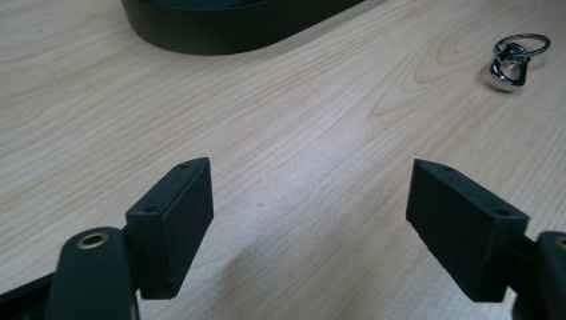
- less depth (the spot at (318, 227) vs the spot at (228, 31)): The spot at (318, 227)
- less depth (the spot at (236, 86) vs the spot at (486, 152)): The spot at (486, 152)
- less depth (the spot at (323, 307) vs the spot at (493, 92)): The spot at (323, 307)
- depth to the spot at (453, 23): 22.9 cm
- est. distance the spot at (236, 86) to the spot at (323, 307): 13.3 cm
